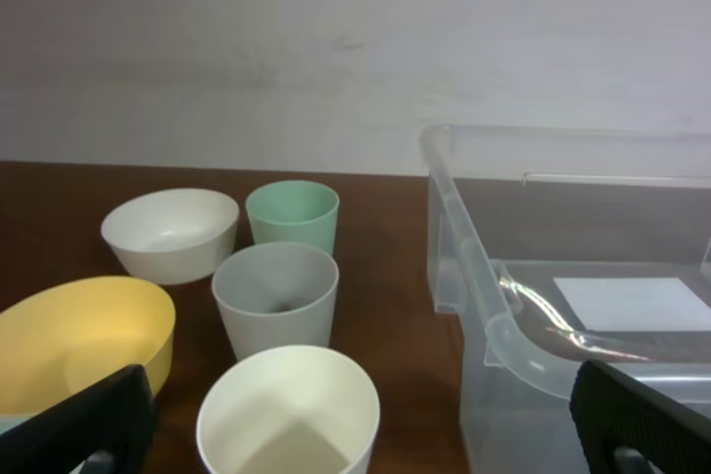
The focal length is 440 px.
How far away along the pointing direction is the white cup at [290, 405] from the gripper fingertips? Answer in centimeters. Roughly 9.6 centimeters.
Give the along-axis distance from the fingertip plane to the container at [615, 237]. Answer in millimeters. Still 310 millimeters.
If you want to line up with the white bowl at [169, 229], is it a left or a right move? Left!
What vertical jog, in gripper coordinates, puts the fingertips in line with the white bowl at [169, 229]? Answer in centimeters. Move 12.5 centimeters down.
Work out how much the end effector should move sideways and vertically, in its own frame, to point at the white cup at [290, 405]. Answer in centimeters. It's 4.1 centimeters to the left and 11.2 centimeters down.
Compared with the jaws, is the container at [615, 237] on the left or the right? Confirmed: right.
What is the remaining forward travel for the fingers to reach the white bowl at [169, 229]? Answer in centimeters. Around 33.5 centimeters forward.
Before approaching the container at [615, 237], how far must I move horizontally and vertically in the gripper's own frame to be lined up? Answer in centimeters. Aligning the claw with the container at [615, 237] in the gripper frame takes 24.0 centimeters to the right and 12.1 centimeters down.
